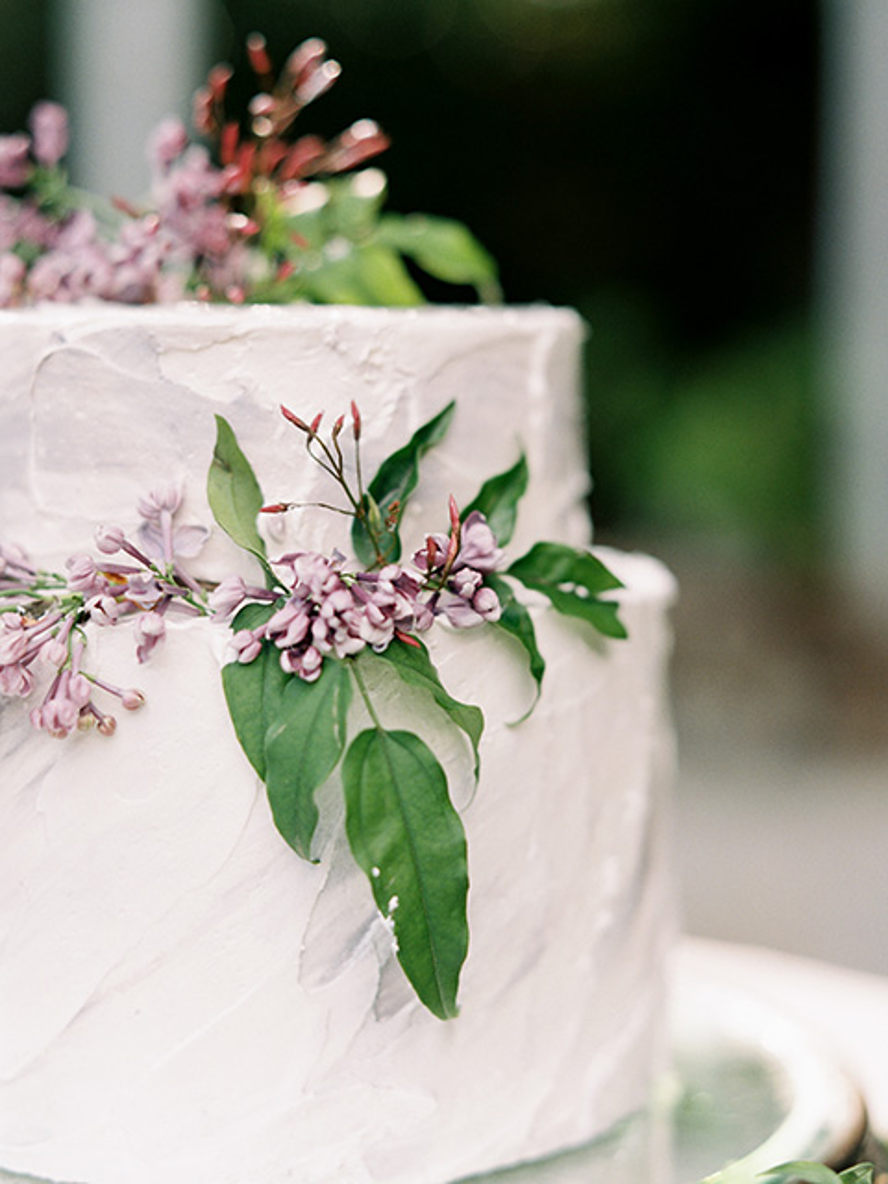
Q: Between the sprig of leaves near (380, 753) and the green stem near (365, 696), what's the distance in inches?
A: Approximately 0.5 inches.
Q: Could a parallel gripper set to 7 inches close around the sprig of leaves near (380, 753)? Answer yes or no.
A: Yes.
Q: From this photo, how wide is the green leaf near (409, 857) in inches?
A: 0.9 inches or so.
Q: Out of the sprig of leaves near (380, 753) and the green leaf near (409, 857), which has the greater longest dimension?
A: the sprig of leaves
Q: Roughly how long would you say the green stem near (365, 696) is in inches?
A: My estimate is 0.7 inches.
